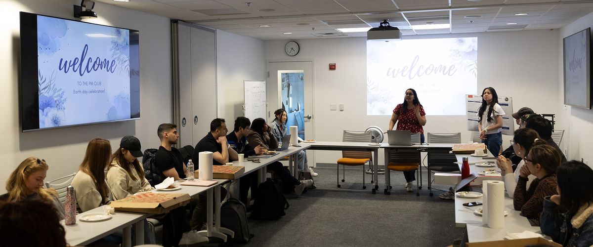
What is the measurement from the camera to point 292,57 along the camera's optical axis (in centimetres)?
1064

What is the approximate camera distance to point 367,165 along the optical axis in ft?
34.4

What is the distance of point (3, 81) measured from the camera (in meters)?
4.70

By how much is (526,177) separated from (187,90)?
5.12 metres

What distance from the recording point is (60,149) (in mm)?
5363

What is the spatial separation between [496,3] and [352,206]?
303 cm

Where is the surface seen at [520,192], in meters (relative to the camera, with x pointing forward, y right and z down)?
(3.62, 1.53, 0.47)

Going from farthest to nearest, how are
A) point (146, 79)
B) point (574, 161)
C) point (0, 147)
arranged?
point (146, 79) > point (0, 147) > point (574, 161)

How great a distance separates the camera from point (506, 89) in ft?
31.4

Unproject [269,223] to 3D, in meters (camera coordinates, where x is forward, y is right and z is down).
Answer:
(5.96, -0.31, 1.13)

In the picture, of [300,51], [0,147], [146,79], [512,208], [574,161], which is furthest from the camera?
[300,51]

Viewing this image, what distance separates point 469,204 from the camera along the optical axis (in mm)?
3766

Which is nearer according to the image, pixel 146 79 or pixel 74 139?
pixel 74 139

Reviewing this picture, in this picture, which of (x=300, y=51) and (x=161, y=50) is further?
(x=300, y=51)

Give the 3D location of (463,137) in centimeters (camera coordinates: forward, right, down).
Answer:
(980, 309, 26)

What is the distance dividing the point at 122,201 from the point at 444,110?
24.4ft

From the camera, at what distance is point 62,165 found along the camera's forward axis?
541cm

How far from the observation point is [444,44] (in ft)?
32.2

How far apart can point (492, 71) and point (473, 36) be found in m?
0.73

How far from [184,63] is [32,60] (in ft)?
9.09

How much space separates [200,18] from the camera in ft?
23.7

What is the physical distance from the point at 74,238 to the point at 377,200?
4797 mm
